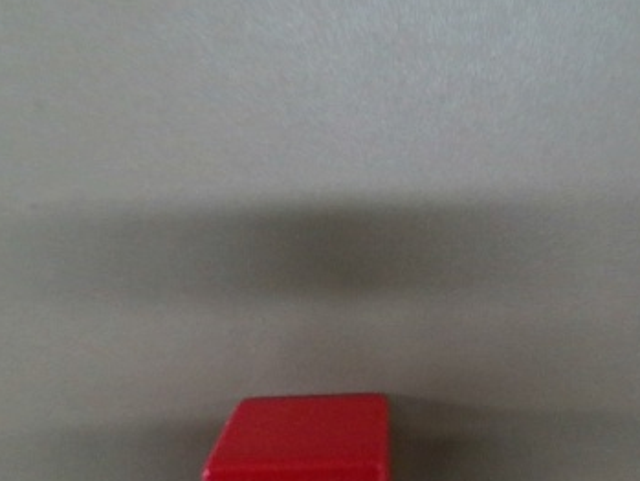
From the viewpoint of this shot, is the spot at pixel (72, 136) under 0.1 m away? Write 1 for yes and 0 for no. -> 0
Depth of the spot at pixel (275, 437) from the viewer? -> 0.193 m
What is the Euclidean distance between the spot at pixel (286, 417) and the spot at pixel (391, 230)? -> 0.064 m
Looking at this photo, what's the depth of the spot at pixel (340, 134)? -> 0.212 m
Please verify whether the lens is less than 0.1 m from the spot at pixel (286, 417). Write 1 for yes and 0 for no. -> 0
